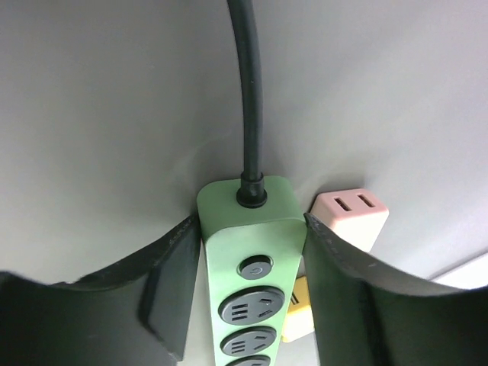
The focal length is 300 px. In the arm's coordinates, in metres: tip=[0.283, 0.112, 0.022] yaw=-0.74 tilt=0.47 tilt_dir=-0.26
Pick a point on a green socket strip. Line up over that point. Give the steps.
Green socket strip: pixel (238, 232)
Spot straight below the gripper: (249, 221)
Offset right in the image ≈ -0.013 m
Offset up in the image ≈ 0.018 m, after correcting for the viewing angle (in raw pixels, the point is below the landing spot)
Image right, in the arm's axes = (cos(yaw), sin(yaw)) = (cos(-0.74), sin(-0.74)) = (0.738, -0.674)
Image up, in the arm's axes = (-sin(yaw), cos(yaw)) = (0.674, 0.738)
Move = offset right × image right + offset up × image up = -0.013 × (0.738, -0.674) + 0.018 × (0.674, 0.738) = (0.003, 0.022) m
Target = tip + move = (0.283, 0.112) + (0.003, 0.022) = (0.286, 0.134) m
Length of the move = √(0.003² + 0.022²) = 0.022 m
Lined up before the move (within 0.02 m)? 0.022 ≥ 0.02, so no
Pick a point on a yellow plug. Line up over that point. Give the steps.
Yellow plug: pixel (299, 320)
Spot straight below the gripper: (249, 221)
Offset right in the image ≈ 0.033 m
Offset up in the image ≈ -0.106 m
Image right, in the arm's axes = (cos(yaw), sin(yaw)) = (cos(-0.74), sin(-0.74)) = (0.738, -0.674)
Image up, in the arm's axes = (-sin(yaw), cos(yaw)) = (0.674, 0.738)
Move = offset right × image right + offset up × image up = 0.033 × (0.738, -0.674) + (-0.106) × (0.674, 0.738) = (-0.047, -0.100) m
Target = tip + move = (0.283, 0.112) + (-0.047, -0.100) = (0.236, 0.012) m
Length of the move = √((-0.047)² + (-0.100)²) = 0.110 m
Lined up before the move (within 0.02 m)? 0.110 ≥ 0.02, so no
